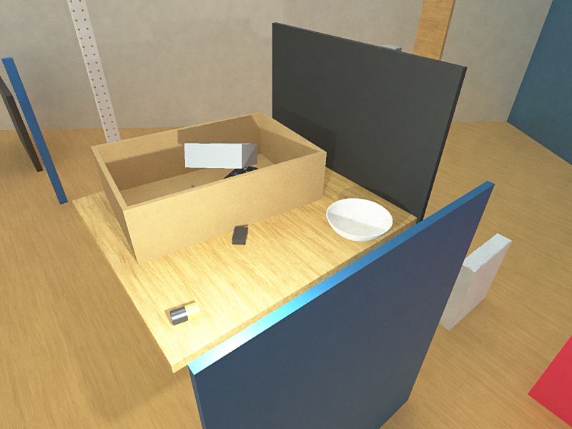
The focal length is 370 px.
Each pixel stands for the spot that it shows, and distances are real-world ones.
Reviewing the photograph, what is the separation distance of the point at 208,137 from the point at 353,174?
53.1 cm

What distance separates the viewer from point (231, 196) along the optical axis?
3.356 feet

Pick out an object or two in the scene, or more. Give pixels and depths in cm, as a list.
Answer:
- bowl (359, 219): 113.8 cm
- battery (185, 313): 80.6 cm
- block (239, 236): 104.0 cm
- bin (220, 155): 104.9 cm

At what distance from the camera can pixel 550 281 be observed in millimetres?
2156

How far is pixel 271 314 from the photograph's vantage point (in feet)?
1.97

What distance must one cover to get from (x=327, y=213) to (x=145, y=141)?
63.4cm

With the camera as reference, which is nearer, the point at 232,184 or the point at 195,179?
the point at 232,184

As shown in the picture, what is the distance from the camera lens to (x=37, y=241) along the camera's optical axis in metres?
2.35

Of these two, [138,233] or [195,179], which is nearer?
[138,233]

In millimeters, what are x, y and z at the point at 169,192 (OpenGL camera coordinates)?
(-388, 73, -1244)

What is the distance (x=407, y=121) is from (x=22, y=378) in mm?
1864

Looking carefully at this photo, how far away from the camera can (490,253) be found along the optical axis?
1.72 m

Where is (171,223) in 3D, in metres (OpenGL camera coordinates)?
(-0.295, -0.023, -0.959)

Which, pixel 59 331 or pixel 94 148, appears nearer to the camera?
pixel 94 148

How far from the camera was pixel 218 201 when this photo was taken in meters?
1.01

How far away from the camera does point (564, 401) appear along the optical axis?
4.843 ft

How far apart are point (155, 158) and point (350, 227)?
0.69 meters

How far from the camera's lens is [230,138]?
1.38 m
